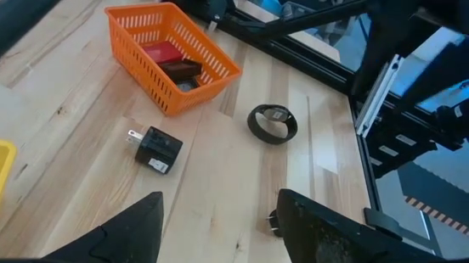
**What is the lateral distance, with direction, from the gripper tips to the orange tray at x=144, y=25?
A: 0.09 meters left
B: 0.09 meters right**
A

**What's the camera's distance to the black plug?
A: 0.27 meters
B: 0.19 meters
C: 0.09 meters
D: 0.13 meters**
A

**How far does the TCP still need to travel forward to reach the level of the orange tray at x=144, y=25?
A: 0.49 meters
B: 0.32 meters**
B

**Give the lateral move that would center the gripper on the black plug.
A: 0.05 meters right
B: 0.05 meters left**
B

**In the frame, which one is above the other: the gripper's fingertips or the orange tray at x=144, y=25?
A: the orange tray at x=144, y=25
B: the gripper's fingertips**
A

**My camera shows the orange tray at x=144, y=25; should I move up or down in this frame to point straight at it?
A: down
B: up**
B

